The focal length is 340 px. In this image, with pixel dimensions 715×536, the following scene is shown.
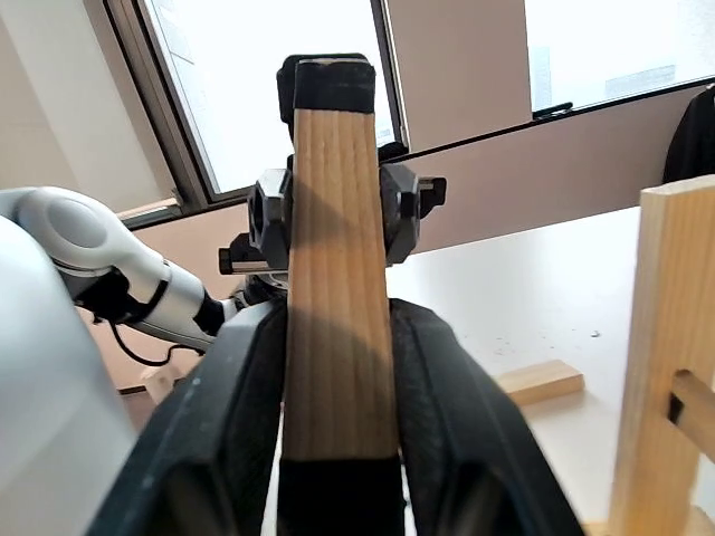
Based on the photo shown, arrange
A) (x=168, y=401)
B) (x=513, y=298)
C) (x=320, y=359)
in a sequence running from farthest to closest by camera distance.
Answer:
1. (x=513, y=298)
2. (x=320, y=359)
3. (x=168, y=401)

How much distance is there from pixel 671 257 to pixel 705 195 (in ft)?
0.093

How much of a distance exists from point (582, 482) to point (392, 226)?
286 millimetres

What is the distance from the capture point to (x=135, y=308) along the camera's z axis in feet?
1.145

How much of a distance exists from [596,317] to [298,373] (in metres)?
0.489

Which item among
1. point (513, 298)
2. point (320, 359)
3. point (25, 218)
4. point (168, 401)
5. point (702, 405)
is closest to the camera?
point (168, 401)

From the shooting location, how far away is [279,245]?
11.5cm

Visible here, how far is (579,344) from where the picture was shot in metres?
0.406

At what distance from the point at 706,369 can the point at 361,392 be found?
0.617 feet

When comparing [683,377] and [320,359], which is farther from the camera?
[683,377]

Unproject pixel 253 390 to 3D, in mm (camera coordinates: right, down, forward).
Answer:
(-19, 20, 66)

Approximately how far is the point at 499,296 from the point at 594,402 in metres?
0.245

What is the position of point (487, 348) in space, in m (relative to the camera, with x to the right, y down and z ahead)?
(0.178, 0.080, 0.444)

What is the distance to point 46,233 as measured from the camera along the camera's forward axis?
0.285 metres

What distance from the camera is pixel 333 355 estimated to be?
0.085 metres

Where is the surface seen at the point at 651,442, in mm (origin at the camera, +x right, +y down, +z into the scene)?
(155, 80, 174)

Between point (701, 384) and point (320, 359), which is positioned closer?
point (320, 359)

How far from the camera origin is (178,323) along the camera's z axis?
1.239ft

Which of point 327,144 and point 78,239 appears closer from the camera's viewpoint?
point 327,144

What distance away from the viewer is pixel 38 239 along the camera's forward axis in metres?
0.282

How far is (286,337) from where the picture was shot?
8.8 cm

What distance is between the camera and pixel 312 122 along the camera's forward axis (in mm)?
111

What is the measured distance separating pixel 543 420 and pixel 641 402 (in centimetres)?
17.4
